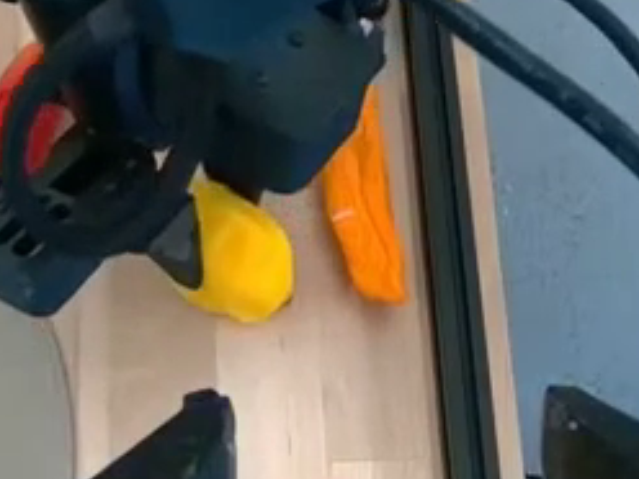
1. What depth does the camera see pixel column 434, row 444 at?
36.9 cm
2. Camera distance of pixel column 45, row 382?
35.9 cm
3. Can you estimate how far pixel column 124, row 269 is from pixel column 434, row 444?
16.1 cm
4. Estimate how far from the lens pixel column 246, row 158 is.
26.0 cm
